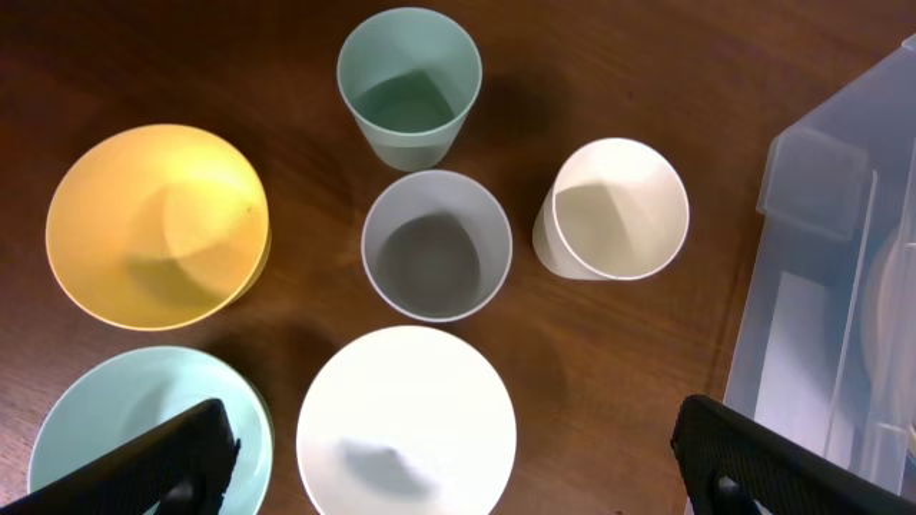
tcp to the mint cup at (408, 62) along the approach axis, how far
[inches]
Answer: Still 9.6 inches.
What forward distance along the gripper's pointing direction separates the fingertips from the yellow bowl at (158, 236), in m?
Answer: It's 0.204 meters.
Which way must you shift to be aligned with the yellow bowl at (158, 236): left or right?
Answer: Hmm, left.
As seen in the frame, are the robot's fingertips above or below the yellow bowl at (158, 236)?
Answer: The robot's fingertips appear below the yellow bowl at (158, 236) in the frame.
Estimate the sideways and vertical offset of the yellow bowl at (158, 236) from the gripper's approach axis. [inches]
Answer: The gripper should go 7.7 inches to the left and 1.8 inches down.
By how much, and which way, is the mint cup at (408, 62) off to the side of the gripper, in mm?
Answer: Looks like 32 millimeters to the left.
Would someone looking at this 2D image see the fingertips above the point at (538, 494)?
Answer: Yes.
